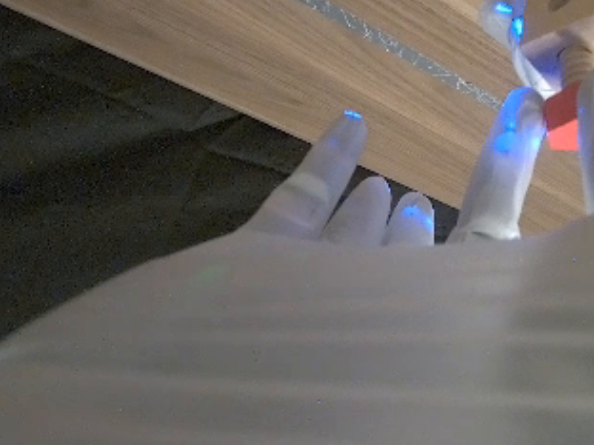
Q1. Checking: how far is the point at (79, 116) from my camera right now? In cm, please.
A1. Approximately 58.3 cm.

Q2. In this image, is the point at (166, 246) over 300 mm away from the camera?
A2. yes

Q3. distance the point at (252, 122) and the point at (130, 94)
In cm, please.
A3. 14.0 cm or so.

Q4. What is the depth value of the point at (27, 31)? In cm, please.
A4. 58.7 cm, roughly.

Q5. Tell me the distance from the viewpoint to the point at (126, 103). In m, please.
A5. Close to 0.595 m.

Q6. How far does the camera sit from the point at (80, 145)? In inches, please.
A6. Approximately 22.8 in.

